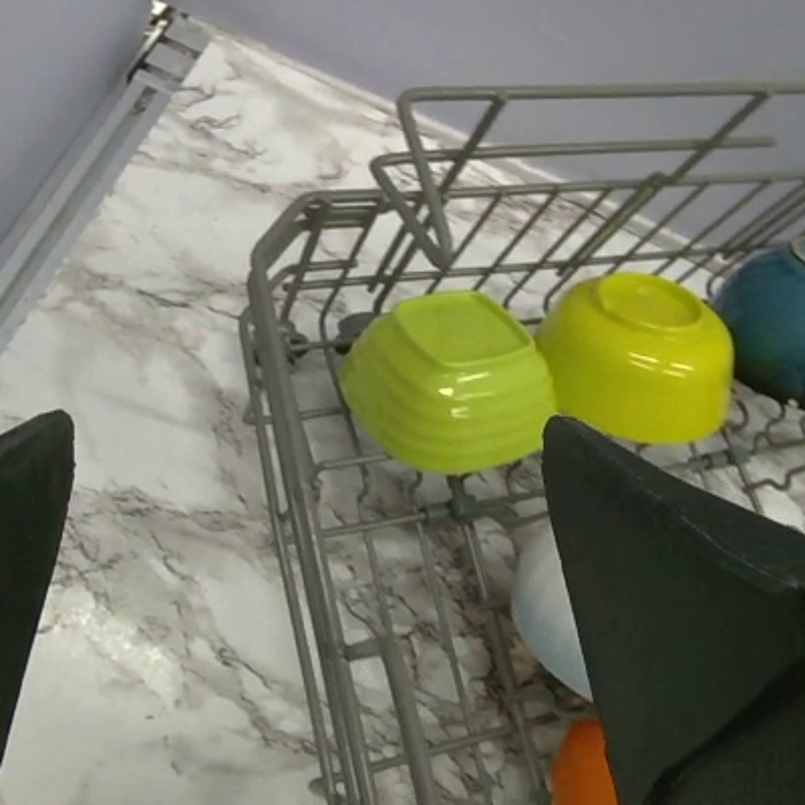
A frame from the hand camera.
For my lab report, what is the width of the lime-yellow glossy bowl at (445, 379), in m?
Answer:
0.095 m.
